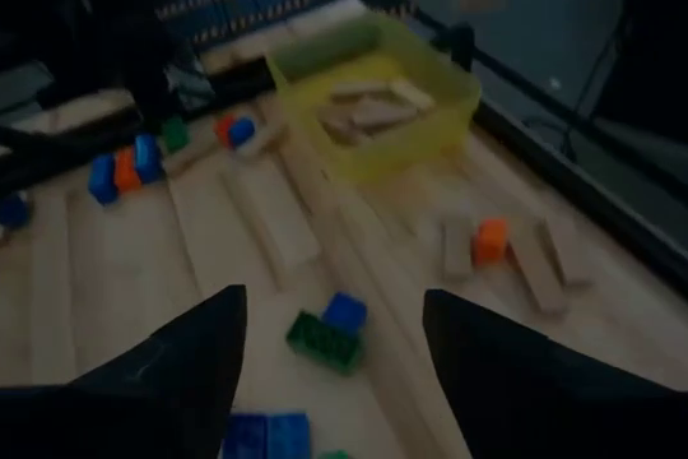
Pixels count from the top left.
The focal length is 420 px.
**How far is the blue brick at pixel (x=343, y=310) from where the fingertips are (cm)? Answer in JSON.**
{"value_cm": 27.5}

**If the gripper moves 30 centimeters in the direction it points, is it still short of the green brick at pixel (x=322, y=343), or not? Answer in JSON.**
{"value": false}

